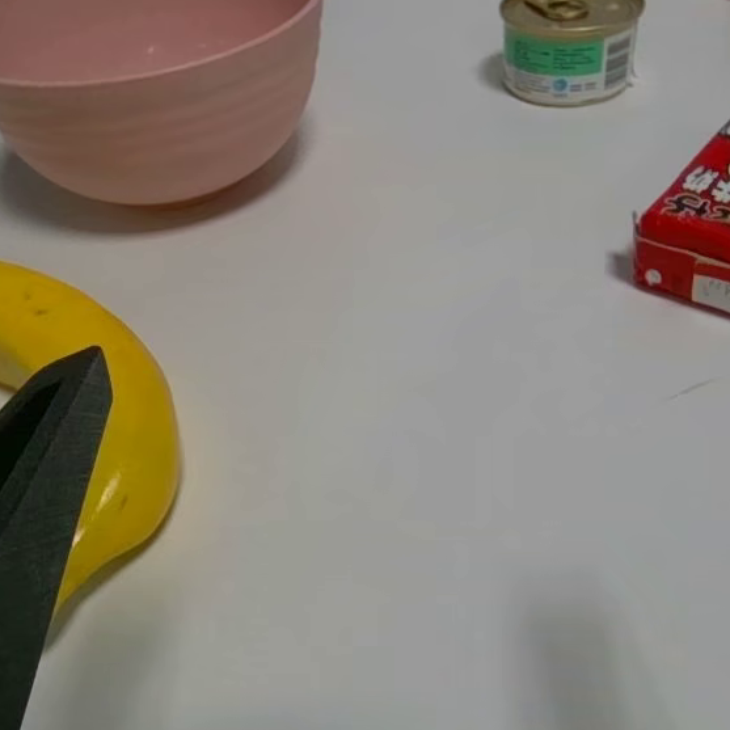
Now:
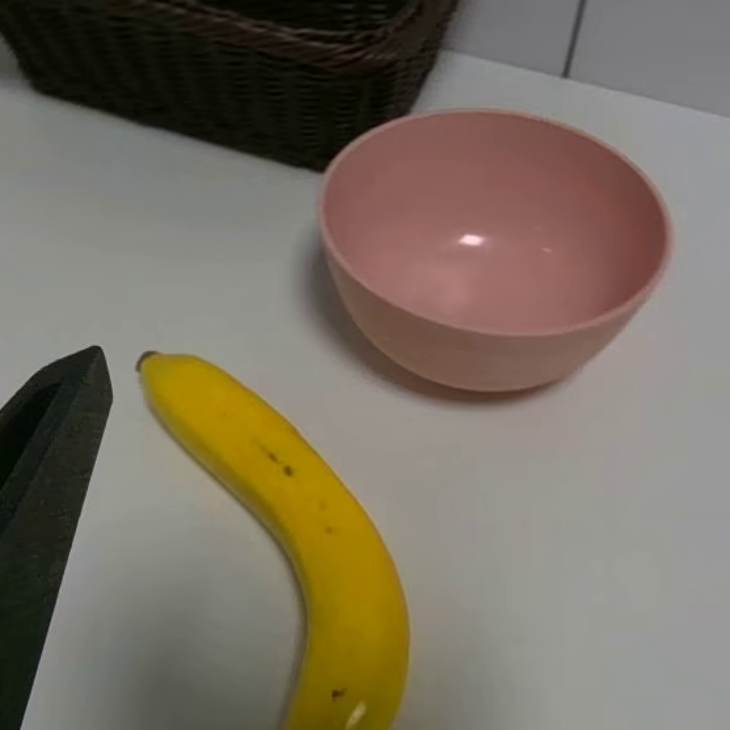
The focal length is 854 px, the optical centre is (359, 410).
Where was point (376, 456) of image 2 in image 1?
[107, 293]
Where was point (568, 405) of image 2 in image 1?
[297, 194]
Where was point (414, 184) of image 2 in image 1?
[68, 50]
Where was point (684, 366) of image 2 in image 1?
[401, 135]
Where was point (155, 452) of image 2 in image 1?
out of view
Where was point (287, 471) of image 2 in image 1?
out of view
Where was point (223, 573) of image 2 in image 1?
out of view
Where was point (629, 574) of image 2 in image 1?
[404, 292]
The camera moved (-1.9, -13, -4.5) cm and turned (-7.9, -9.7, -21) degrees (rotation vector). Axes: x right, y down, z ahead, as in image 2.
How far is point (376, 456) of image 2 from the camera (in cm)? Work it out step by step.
In image 1: (107, 293)
Lens distortion: small
Without the rotation = (107, 293) rotated by (7.9, 9.7, 21) degrees = (329, 120)
Disparity in y = 120 − 456 = -336 px
Pixels from centre = 120 − 410 = -290 px
Depth = (focal length × move down − pixels from centre × move ahead) / disparity = (854 × (-13) − (-290) × (-4.5)) / (-336) = (-11102 − 1305) / (-336) = -12407 / (-336) = 36.9 cm
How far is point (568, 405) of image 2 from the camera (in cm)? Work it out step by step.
In image 1: (297, 194)
Lens distortion: small
Without the rotation = (297, 194) rotated by (7.9, 9.7, 21) degrees = (548, 81)
Disparity in y = 81 − 405 = -324 px
Pixels from centre = 81 − 410 = -329 px
Depth = (focal length × move down − pixels from centre × move ahead) / disparity = (854 × (-13) − (-329) × (-4.5)) / (-324) = (-11102 − 1480.5) / (-324) = -12582.5 / (-324) = 38.8 cm
